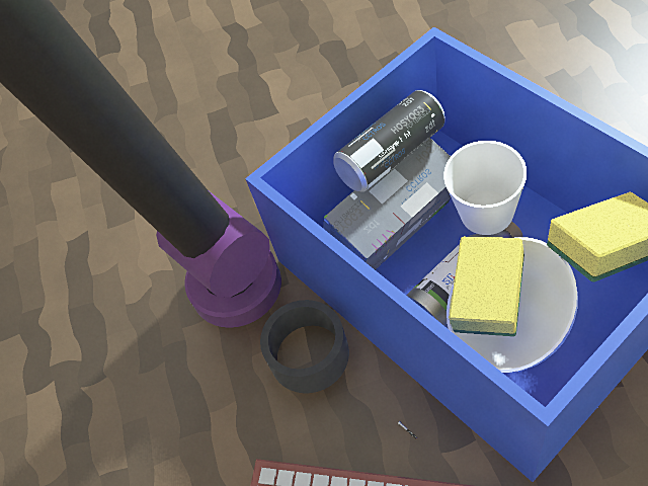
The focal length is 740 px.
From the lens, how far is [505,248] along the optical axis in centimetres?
75.3

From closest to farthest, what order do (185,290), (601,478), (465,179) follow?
(601,478) → (465,179) → (185,290)

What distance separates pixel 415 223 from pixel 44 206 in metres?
0.533

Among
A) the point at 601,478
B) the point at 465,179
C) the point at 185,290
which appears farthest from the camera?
the point at 185,290

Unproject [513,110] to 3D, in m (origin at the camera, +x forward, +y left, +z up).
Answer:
(0.851, -0.221, 0.154)

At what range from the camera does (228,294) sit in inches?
32.81

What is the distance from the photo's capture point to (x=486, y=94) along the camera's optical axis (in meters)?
0.871

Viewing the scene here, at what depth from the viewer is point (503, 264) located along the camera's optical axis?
0.744 m

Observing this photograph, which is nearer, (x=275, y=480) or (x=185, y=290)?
(x=275, y=480)

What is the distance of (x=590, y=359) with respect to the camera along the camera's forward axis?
2.057ft

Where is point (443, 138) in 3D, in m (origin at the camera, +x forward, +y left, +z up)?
(1.002, -0.164, 0.143)

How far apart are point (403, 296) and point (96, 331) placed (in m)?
0.431

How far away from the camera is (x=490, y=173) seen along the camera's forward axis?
0.845 m

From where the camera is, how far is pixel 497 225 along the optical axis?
2.685 feet

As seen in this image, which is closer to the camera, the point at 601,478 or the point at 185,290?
the point at 601,478

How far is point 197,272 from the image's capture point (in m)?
0.806

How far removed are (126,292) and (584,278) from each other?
566mm

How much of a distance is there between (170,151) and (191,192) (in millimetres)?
53

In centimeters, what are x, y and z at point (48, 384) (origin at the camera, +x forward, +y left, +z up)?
(89.7, 32.9, -16.9)

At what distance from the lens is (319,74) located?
111.1cm

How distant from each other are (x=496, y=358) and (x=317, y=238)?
0.227 metres

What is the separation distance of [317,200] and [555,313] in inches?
12.27
